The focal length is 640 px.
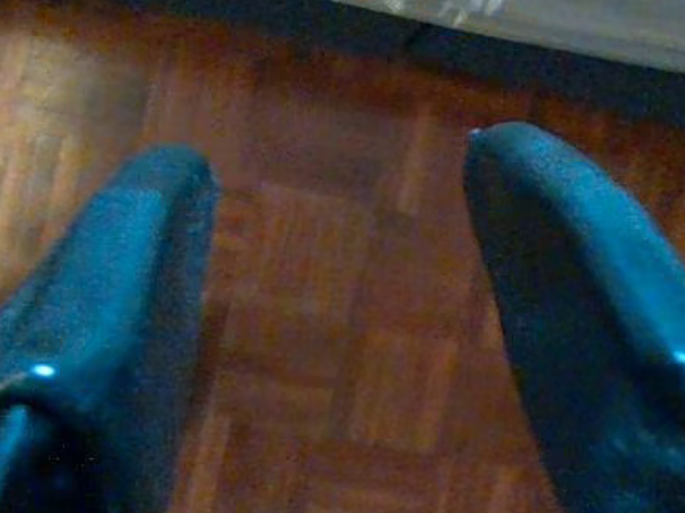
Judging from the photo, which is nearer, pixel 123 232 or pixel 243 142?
pixel 123 232

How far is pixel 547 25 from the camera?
0.471m

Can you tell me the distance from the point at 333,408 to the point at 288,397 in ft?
0.171

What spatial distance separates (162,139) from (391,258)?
27.5 centimetres

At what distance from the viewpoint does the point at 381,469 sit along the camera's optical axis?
29.60 inches

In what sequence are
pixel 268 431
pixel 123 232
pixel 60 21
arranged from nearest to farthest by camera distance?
pixel 123 232 < pixel 60 21 < pixel 268 431

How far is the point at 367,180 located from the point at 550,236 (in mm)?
609

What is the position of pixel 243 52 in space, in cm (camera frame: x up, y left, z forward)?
(20.9, 10.1, 63.1)

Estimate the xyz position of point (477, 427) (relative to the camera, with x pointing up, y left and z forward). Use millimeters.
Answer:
(-198, -158, 752)

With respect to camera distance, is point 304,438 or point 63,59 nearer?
point 63,59

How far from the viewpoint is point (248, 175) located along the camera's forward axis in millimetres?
660

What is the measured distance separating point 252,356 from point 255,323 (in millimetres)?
37

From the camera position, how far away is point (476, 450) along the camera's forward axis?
759 mm

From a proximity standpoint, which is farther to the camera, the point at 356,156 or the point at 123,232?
the point at 356,156

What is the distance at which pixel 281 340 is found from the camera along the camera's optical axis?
70.0 centimetres

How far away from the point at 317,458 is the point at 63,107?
1.544 ft

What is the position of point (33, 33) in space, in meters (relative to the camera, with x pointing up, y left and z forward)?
(0.222, 0.308, 0.608)

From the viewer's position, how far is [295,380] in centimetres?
71.2

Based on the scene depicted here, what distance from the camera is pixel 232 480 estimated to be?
73.0 centimetres

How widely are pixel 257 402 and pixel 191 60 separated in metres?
0.375

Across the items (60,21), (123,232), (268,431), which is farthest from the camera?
(268,431)

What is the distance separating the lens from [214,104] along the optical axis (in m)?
0.641

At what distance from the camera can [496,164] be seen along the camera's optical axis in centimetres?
8.6
